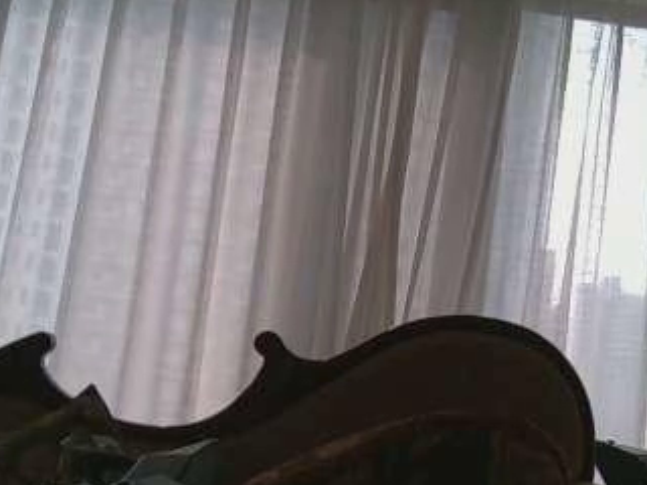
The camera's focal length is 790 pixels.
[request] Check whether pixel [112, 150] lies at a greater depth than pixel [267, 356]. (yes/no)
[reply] Yes.
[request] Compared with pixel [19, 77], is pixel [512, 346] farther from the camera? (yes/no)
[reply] No.
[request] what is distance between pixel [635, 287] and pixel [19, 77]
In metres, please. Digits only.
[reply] 2.09
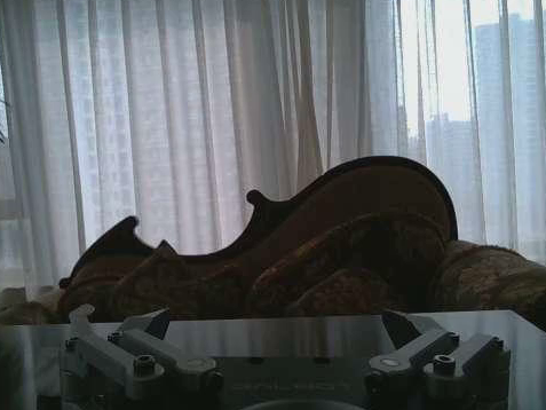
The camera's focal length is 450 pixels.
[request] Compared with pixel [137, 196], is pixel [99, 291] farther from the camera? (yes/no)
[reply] No.
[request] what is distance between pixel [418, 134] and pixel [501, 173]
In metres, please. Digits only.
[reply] 0.47
